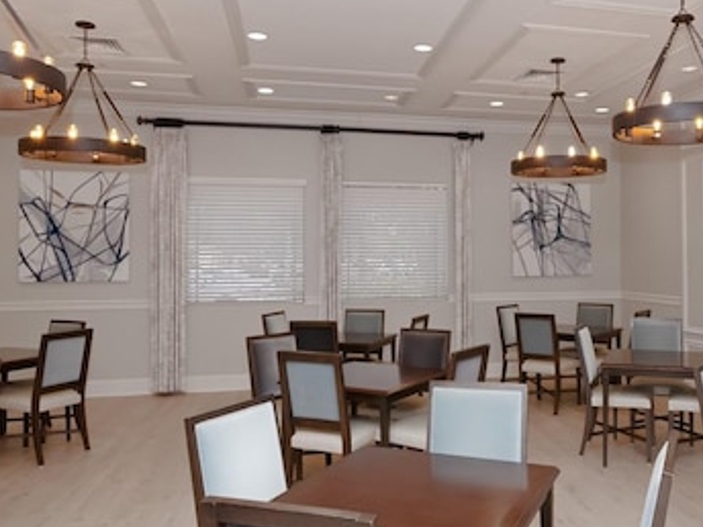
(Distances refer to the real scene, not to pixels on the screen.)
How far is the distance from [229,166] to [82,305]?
2.15 meters

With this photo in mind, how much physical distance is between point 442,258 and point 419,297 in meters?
0.54

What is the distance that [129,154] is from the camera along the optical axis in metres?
6.03

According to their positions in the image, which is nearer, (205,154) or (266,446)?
(266,446)

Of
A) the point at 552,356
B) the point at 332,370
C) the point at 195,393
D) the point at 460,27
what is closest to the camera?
the point at 332,370

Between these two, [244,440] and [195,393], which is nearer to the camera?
[244,440]

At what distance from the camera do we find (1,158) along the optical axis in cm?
819

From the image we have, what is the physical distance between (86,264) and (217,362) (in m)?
1.74

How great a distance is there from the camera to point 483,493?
2.38 m

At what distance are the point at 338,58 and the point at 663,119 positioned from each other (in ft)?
10.6

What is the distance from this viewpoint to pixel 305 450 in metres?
4.33

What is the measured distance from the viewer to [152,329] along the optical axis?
8.25 metres

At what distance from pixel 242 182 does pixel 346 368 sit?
3.88 meters

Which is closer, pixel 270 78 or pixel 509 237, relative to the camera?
pixel 270 78

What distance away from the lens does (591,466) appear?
4.95 m

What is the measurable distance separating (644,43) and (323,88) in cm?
322

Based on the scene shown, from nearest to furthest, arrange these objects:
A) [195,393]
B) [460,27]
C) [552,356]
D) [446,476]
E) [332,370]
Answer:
[446,476] → [332,370] → [460,27] → [552,356] → [195,393]

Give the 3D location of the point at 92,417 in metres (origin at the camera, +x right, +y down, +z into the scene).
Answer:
(-2.38, 1.45, 7.29)

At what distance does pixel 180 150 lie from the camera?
822 centimetres

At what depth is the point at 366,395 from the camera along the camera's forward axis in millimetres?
4274

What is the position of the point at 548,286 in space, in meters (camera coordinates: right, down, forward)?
(2.50, 0.30, 8.73)

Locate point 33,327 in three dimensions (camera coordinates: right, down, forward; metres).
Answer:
(-3.30, 0.67, 8.26)

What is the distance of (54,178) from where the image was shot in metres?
8.17
